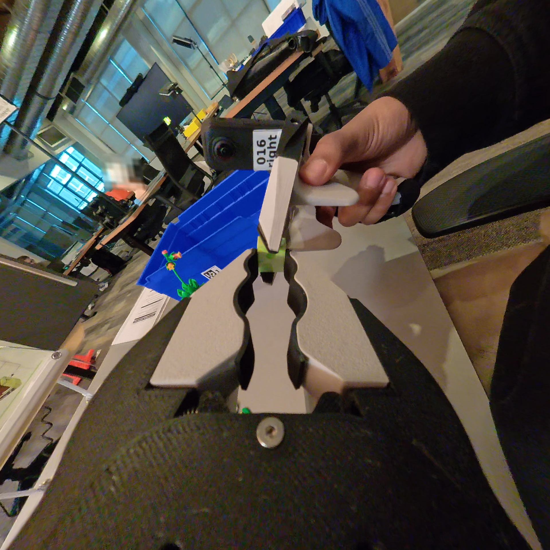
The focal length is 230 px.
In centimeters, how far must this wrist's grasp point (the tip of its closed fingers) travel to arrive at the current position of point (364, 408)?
10.8

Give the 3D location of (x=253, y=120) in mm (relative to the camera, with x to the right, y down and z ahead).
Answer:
(-21, -151, 225)

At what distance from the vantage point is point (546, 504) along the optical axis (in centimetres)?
11.1

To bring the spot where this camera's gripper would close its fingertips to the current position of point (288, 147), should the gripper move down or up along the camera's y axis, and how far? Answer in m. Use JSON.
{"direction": "up", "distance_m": 0.068}

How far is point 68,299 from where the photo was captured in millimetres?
415

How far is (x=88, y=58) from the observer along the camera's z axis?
4738mm

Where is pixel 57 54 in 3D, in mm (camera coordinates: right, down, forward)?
(-3571, -3613, 3782)

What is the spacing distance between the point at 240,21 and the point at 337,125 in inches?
208.50

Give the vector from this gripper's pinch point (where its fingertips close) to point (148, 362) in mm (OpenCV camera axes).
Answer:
(-38, 41, -84)

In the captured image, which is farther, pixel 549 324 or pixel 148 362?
pixel 549 324

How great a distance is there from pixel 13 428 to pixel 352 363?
0.47 meters

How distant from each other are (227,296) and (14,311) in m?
0.48

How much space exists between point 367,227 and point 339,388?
0.957ft

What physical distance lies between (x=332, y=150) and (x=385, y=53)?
1.95m

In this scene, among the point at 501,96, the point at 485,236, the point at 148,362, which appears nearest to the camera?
the point at 148,362

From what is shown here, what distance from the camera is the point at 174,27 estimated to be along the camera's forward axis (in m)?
4.99

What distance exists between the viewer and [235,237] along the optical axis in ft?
1.22

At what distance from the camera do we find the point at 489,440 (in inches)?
5.81

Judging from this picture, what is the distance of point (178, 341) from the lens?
76mm

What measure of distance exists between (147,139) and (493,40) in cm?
218.0

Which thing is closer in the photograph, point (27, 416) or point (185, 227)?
point (27, 416)

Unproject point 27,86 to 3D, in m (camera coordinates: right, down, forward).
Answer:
(-4.087, -3.112, 3.813)

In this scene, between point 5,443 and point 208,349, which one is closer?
point 208,349

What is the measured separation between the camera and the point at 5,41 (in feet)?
10.44

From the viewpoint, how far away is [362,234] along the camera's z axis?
0.31 metres

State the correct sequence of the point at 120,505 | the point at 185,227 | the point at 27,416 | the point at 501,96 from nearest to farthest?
the point at 120,505 → the point at 501,96 → the point at 27,416 → the point at 185,227

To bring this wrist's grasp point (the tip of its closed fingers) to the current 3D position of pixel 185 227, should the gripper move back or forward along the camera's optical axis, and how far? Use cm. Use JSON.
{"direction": "forward", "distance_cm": 44.5}
